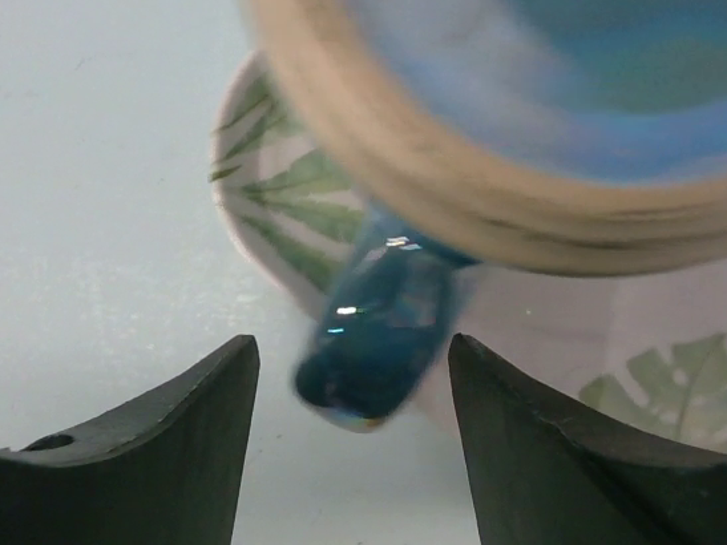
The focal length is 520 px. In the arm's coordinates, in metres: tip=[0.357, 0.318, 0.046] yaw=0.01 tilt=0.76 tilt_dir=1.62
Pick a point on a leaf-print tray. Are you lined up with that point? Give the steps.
Leaf-print tray: at (665, 351)
Spot straight below the gripper: (356, 327)
Gap right in the picture ≈ 0.100 m
Gap up in the picture ≈ -0.007 m
Picture right, in the arm's axes = (cos(yaw), sin(yaw)) = (cos(0.01), sin(0.01)) = (1.000, 0.010)
Picture up, in the arm's axes = (-sin(yaw), cos(yaw)) = (-0.010, 1.000)
Move = gap right * picture right + gap up * picture up = 0.100 * (1.000, 0.010) + (-0.007) * (-0.010, 1.000) = (0.100, -0.006) m
Target = tip + move = (0.357, 0.318) + (0.100, -0.006) = (0.457, 0.312) m
Length of the move = sqrt(0.100^2 + (-0.006)^2) = 0.100 m
Lined up (within 0.02 m)? 0.100 >= 0.02, so no
